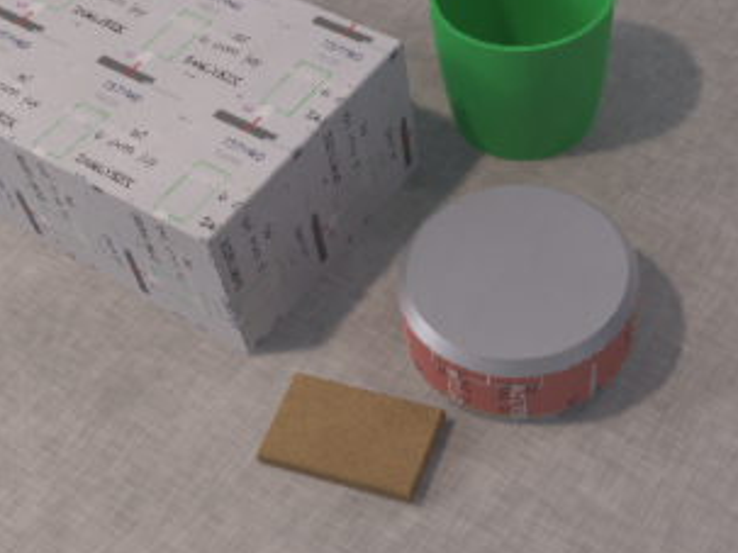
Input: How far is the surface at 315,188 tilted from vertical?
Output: about 0 deg
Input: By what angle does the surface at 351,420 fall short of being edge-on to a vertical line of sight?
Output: about 90 deg
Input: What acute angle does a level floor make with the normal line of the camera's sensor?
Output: about 51 deg
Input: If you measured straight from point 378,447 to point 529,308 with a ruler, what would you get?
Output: about 0.07 m
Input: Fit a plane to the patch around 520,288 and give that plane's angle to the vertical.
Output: about 90 deg
